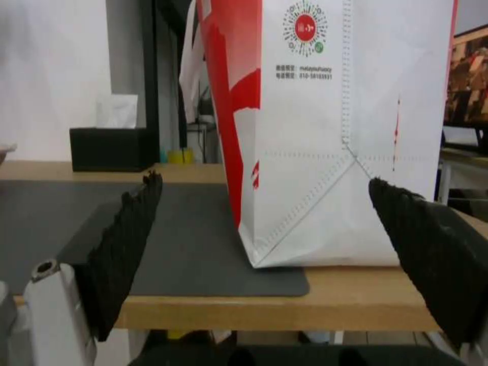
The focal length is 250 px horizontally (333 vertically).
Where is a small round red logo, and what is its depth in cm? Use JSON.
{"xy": [305, 28], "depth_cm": 24.6}
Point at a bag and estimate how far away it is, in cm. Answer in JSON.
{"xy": [328, 87], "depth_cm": 25.0}
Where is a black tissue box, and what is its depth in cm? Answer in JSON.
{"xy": [99, 149], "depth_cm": 70.4}
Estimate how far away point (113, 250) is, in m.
0.08
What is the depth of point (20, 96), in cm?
83.4
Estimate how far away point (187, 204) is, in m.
0.48
